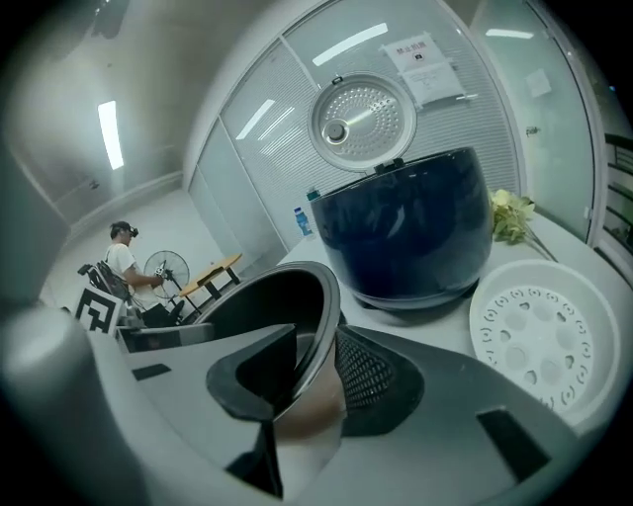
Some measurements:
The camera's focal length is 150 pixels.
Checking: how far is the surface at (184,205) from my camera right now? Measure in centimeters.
Around 255cm.
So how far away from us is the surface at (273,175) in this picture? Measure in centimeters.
Estimated at 133cm.
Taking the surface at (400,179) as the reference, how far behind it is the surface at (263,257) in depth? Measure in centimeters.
The gap is 211cm.
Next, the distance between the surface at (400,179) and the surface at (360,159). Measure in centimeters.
About 29cm.
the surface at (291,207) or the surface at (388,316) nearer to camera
The surface at (388,316) is closest.
